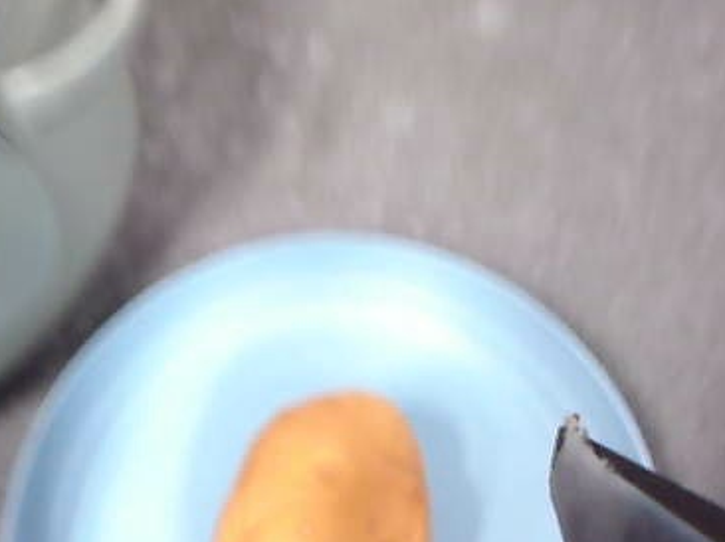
(1) Tell me whether the smooth oval potato is left or right of the end effector.
Solution: Right
(2) Tell me whether the light-blue plate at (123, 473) is left or right of the end effector.
Solution: Left
(3) What depth does the camera see the light-blue plate at?
Solution: 31.4 centimeters
(4) Depth of the smooth oval potato from the viewer?
Solution: 23.5 centimeters
